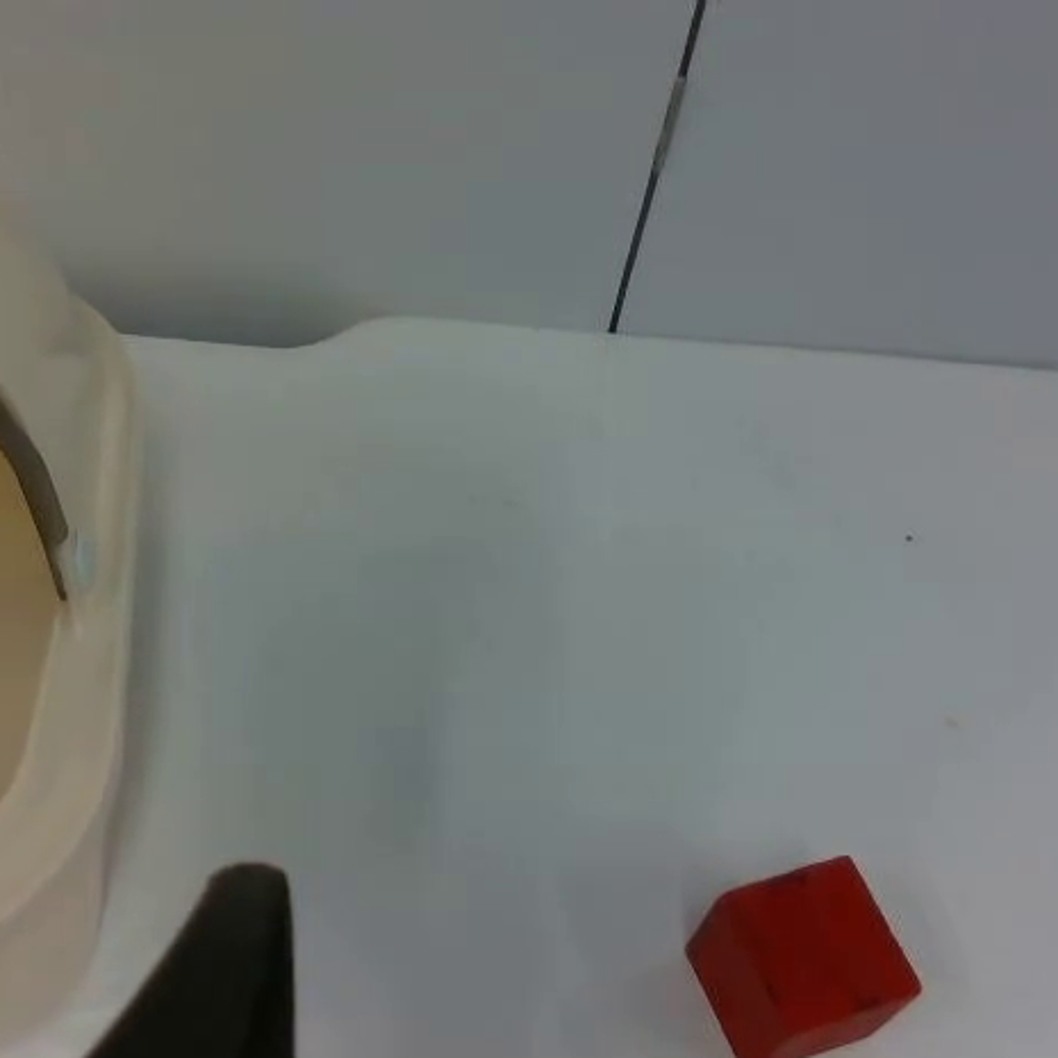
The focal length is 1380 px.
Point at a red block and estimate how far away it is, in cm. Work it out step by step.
Pixel: (802, 959)
Edge pixels: (709, 1006), (886, 921)
Size in pixels = sqrt((886 - 709)^2 + (1006 - 921)^2) = 196 px
Actual size ≈ 6.9 cm
Distance = focal length * actual size / size in pixels = 1380 * 6.9 / 196 = 48.6 cm
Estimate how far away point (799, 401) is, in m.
0.672
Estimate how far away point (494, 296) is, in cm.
67.9
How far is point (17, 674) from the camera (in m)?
0.560
